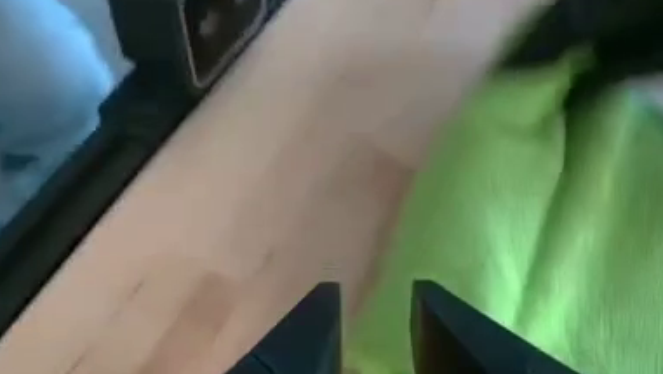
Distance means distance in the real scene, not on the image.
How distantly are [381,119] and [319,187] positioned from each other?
3.6 centimetres

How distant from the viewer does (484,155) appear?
0.176 meters

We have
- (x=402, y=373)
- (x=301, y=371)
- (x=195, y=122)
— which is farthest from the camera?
(x=195, y=122)

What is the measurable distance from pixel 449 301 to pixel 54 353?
0.373ft

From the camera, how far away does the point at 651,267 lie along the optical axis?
180 mm

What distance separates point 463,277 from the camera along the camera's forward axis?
0.516 feet

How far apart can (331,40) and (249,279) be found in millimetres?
96

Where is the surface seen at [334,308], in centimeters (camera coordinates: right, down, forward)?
(0.1, 2.0, 9.0)

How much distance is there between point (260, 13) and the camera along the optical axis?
0.639 ft

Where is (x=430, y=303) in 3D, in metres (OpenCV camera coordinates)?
(0.016, 0.019, 0.092)

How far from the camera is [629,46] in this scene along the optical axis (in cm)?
18.0

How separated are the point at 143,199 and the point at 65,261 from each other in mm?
29

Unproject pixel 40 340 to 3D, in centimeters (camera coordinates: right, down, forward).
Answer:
(-7.9, 4.2, 15.1)

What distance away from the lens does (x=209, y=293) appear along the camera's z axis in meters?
0.164

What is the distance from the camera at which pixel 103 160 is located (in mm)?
175

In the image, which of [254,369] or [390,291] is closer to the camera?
[254,369]

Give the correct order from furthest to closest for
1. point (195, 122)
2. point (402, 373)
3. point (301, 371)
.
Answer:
1. point (195, 122)
2. point (402, 373)
3. point (301, 371)

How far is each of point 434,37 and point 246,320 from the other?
131 millimetres

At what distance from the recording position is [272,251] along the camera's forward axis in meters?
0.173

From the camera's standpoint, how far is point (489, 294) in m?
0.157

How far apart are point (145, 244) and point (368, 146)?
3.15 inches

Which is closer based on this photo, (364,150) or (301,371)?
(301,371)
